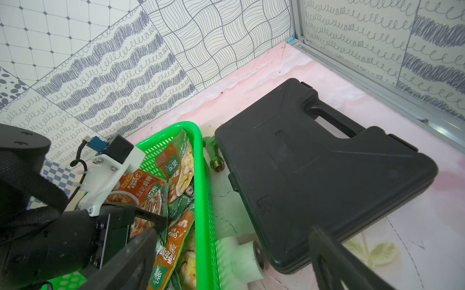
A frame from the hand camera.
**Question:** If the black case at 327,175 were slid sideways to the nearer side edge of the photo, which edge would it reach, right or left?
**Answer:** Right

**Question:** Which side of centre would the black case at 327,175 appear on in a copy of this photo wrongly mirrored left-to-right once, right or left?
**Answer:** Left

